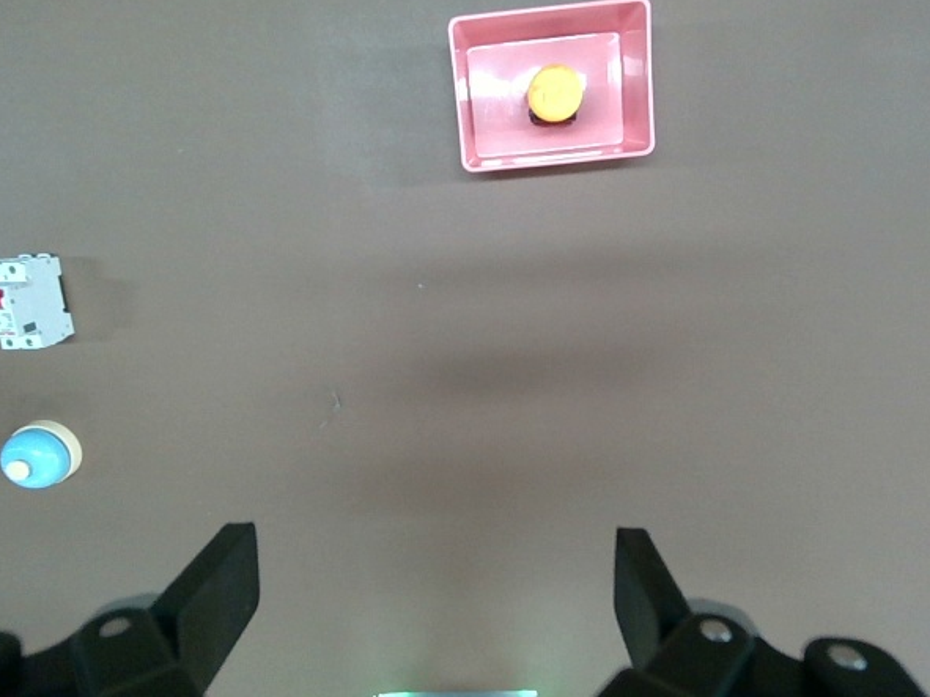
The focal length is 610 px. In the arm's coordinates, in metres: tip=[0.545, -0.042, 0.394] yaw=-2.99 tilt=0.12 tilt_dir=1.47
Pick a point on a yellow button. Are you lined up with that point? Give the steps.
Yellow button: pixel (553, 92)
Going straight down, the gripper lands at: (478, 287)
Gap right in the picture ≈ 0.056 m
Gap up in the picture ≈ 0.155 m
Picture right, in the arm's axes = (cos(yaw), sin(yaw)) = (cos(-2.99), sin(-2.99)) = (-0.989, -0.151)
Picture up, in the arm's axes = (-sin(yaw), cos(yaw)) = (0.151, -0.989)
Move = gap right · picture right + gap up · picture up = 0.056 · (-0.989, -0.151) + 0.155 · (0.151, -0.989) = (-0.032, -0.162) m
Target = tip + move = (0.545, -0.042) + (-0.032, -0.162) = (0.513, -0.204) m
Distance to move = √((-0.032)² + (-0.162)²) = 0.165 m
Lined up (within 0.02 m)? 0.165 ≥ 0.02, so no
